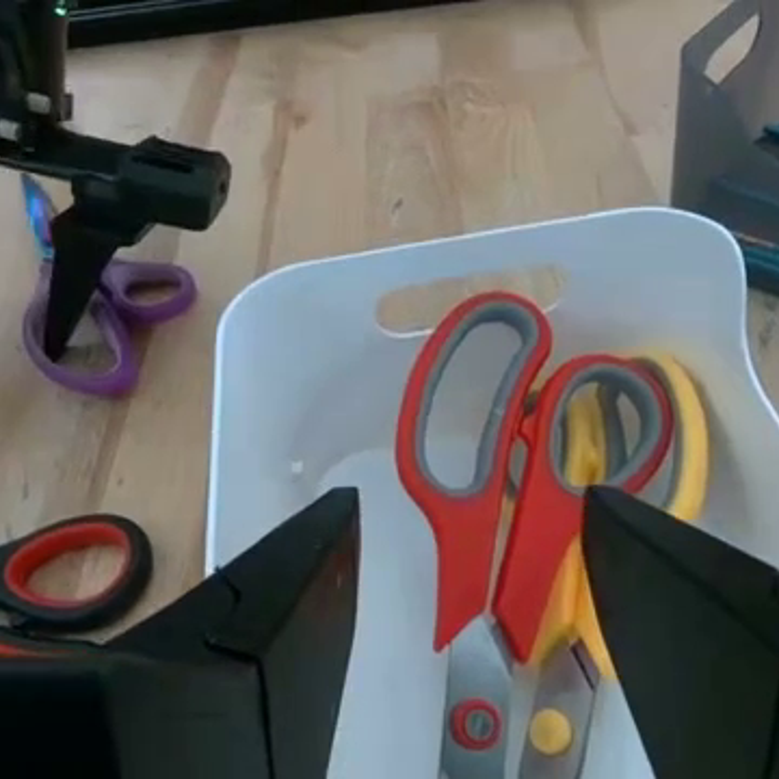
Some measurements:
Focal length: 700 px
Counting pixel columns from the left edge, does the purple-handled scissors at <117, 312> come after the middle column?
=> no
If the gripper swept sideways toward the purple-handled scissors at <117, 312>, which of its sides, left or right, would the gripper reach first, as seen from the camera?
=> right
